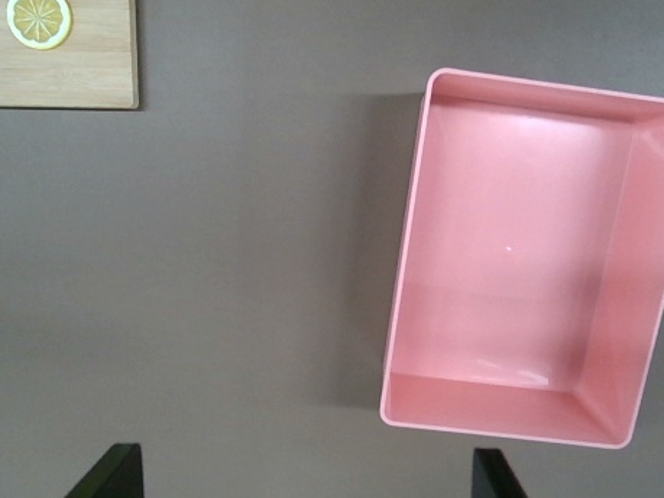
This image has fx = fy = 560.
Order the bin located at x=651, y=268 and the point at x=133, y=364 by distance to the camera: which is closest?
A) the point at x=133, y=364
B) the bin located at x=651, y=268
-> B)
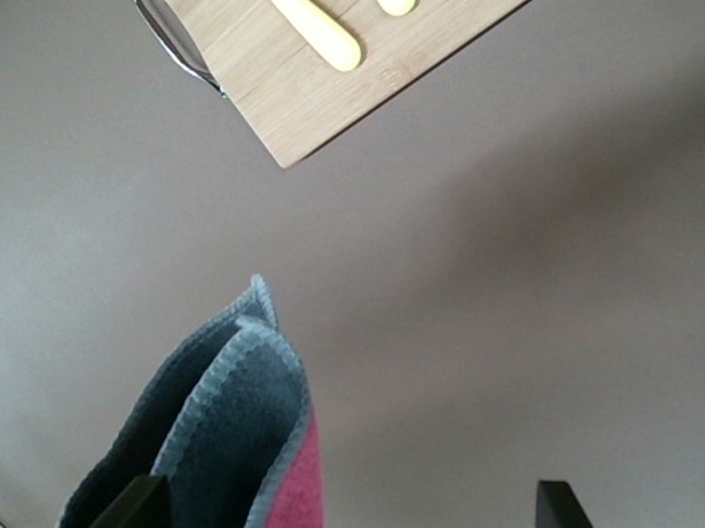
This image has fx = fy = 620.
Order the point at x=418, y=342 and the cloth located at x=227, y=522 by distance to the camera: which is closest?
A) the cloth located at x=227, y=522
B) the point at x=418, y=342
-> A)
